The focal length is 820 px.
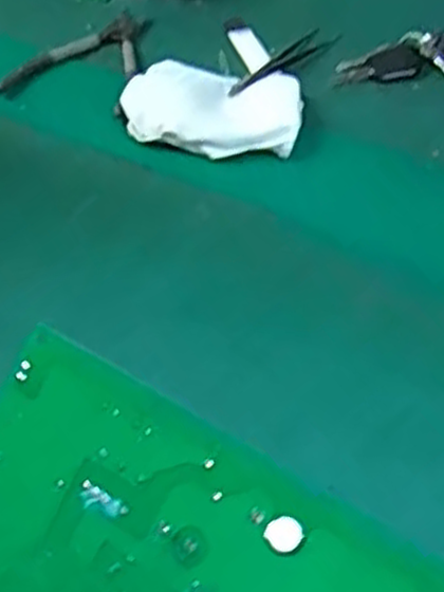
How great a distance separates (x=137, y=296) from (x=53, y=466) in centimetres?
24.8

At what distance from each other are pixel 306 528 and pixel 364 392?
8.83 inches

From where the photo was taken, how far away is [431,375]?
1.536 feet

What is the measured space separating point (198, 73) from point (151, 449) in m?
0.42

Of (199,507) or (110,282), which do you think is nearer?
(199,507)

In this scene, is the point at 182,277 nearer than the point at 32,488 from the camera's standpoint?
No

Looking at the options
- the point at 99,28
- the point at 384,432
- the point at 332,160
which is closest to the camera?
the point at 384,432

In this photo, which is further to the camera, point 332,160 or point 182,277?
point 332,160

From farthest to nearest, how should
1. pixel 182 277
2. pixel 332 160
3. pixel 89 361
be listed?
pixel 332 160 → pixel 182 277 → pixel 89 361

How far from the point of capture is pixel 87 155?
59.4cm

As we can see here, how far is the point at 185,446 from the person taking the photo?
0.852 feet

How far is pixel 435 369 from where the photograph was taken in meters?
0.47

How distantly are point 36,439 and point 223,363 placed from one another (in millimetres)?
215

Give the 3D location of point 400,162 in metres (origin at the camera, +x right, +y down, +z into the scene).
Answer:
(0.126, -0.094, 0.599)

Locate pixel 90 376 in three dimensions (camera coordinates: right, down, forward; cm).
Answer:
(-4.5, 2.8, 27.6)

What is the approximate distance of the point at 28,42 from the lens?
685mm

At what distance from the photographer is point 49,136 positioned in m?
0.61

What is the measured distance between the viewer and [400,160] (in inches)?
23.61

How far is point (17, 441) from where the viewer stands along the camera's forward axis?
0.28 metres

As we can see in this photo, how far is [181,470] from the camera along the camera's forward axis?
259mm

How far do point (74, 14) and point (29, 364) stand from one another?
0.52m

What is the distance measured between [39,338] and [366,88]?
1.457 feet

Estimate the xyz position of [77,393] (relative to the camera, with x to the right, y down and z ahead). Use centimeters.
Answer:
(-4.9, 3.3, 27.6)
